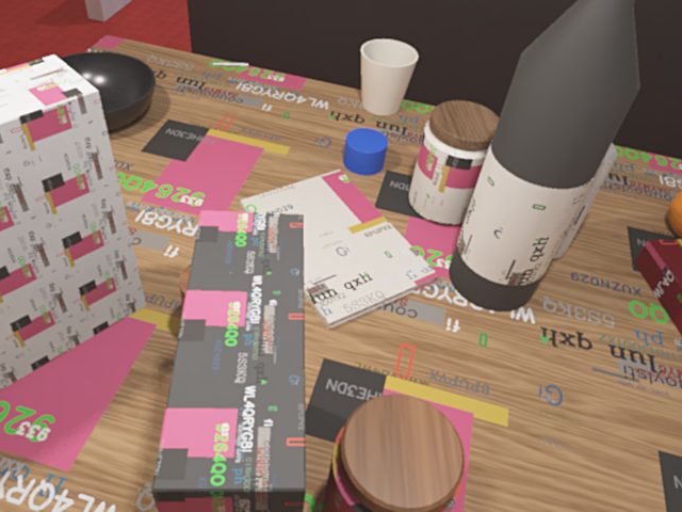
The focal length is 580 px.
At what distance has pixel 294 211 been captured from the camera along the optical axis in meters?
0.631

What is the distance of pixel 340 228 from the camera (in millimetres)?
619

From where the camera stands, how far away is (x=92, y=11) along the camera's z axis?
2181mm

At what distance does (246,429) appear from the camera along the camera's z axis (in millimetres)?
243

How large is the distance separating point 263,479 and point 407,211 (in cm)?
46.8

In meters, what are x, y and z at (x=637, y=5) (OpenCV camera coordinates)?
(0.477, -0.402, 0.946)

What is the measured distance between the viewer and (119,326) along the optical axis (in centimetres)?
51.7

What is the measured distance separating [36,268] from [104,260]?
0.055 meters

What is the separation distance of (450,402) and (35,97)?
0.386 meters

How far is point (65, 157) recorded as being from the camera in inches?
15.23

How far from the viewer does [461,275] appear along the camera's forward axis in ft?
1.872

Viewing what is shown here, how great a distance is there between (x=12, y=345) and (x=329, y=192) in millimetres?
351

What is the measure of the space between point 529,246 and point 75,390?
1.306ft

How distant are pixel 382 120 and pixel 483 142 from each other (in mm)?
242

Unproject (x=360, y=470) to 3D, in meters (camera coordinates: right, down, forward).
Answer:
(0.011, 0.118, 0.321)

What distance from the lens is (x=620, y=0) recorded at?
38.5 centimetres

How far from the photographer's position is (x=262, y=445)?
0.239m

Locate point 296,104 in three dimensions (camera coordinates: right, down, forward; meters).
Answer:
(-0.060, -0.208, 0.797)
